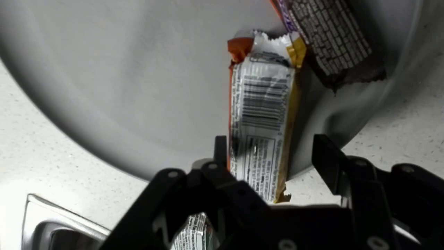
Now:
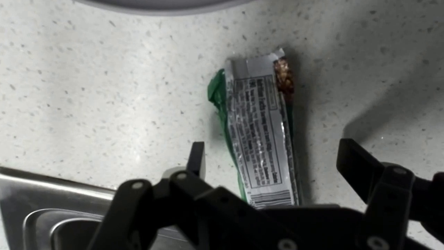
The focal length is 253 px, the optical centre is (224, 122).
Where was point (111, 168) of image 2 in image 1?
[104, 216]
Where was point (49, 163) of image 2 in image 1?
[66, 202]
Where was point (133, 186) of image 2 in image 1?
on the gripper
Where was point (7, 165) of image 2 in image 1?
[39, 195]
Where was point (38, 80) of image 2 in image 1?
[74, 169]
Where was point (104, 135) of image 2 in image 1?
[105, 202]
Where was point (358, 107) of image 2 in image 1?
hidden
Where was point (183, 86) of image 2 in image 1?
hidden
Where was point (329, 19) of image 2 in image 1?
hidden
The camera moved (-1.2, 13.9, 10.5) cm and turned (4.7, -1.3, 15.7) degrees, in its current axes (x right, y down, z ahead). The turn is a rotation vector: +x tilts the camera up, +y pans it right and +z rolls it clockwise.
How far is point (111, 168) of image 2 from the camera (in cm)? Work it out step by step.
Same point in image 1: (104, 216)
Lens distortion: small
With the camera's turn undone = (104, 216) rotated by (-4.7, 1.3, -15.7) degrees = (140, 269)
Parallax in y = 269 - 168 = 101 px
Pixels from centre = 269 - 122 = 147 px
Depth = (focal length * move down - pixels from centre * move ahead) / parallax = (253 * 13.9 - 147 * 10.5) / 101 = (3516.7 - 1543.5) / 101 = 1973.2 / 101 = 19.5 cm
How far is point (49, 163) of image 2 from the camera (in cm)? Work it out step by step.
Same point in image 1: (66, 202)
Lens distortion: small
With the camera's turn undone = (66, 202) rotated by (-4.7, 1.3, -15.7) degrees = (99, 265)
Parallax in y = 265 - 163 = 102 px
Pixels from centre = 265 - 122 = 143 px
Depth = (focal length * move down - pixels from centre * move ahead) / parallax = (253 * 13.9 - 143 * 10.5) / 102 = (3516.7 - 1501.5) / 102 = 2015.2 / 102 = 19.8 cm
